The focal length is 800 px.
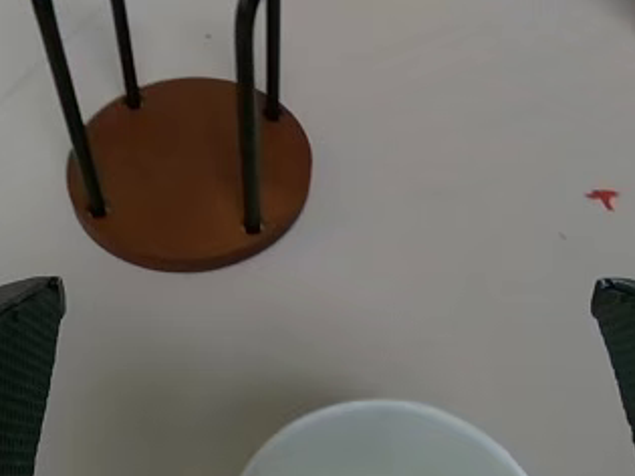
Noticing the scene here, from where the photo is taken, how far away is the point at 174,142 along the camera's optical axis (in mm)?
345

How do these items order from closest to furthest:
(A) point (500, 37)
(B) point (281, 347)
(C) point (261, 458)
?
1. (C) point (261, 458)
2. (B) point (281, 347)
3. (A) point (500, 37)

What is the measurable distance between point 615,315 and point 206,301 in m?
0.224

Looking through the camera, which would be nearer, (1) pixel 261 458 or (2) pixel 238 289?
(1) pixel 261 458

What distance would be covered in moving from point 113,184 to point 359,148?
0.361 feet

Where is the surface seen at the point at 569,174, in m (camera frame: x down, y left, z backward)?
(-0.027, -0.108, -0.355)

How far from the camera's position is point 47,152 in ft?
1.160

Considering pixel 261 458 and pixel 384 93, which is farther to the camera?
pixel 384 93

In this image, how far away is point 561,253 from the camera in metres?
0.329

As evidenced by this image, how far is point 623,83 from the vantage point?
39.1 centimetres

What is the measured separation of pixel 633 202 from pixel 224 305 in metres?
0.178

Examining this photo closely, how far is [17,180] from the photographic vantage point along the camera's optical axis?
0.344 metres

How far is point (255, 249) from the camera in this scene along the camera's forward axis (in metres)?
0.320

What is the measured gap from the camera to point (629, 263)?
1.073 ft

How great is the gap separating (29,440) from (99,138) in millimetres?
276

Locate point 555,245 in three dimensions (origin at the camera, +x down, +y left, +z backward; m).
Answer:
(0.003, -0.095, -0.331)

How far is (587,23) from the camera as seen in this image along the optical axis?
41.6 centimetres

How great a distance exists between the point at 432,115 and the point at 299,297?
116mm

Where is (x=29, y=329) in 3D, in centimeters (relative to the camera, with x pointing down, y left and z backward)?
(1.1, 3.3, -8.8)

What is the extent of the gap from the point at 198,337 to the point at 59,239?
0.255ft

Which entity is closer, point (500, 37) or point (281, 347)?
point (281, 347)

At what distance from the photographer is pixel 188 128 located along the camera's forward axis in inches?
13.81

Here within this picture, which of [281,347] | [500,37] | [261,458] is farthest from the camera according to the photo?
[500,37]
